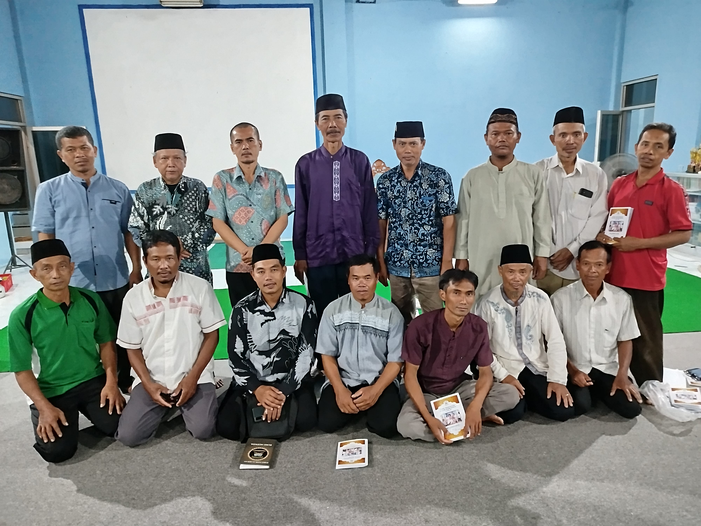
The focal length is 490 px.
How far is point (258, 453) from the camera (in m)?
2.396
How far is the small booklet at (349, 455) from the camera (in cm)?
238.5
